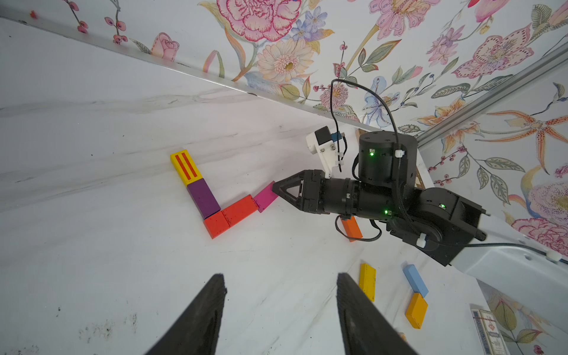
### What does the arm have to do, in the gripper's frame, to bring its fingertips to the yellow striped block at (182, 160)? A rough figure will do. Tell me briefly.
Go 17cm to the left, 5cm down and 25cm forward.

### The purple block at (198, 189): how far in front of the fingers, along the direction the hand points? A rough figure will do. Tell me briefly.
Approx. 22cm.

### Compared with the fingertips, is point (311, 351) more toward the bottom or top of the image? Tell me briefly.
Point (311, 351) is closer to the bottom edge than the fingertips.

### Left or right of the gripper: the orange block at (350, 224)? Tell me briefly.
Should be right.

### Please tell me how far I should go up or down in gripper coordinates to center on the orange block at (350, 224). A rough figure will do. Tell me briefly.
Go 20cm down.

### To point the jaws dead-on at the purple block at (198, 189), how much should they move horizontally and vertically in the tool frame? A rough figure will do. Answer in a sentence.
It's 14cm to the left and 8cm down in the gripper's frame.

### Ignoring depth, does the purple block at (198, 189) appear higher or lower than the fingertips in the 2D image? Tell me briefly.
The purple block at (198, 189) is higher in the 2D image.

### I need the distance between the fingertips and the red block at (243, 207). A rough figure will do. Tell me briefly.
About 26cm.

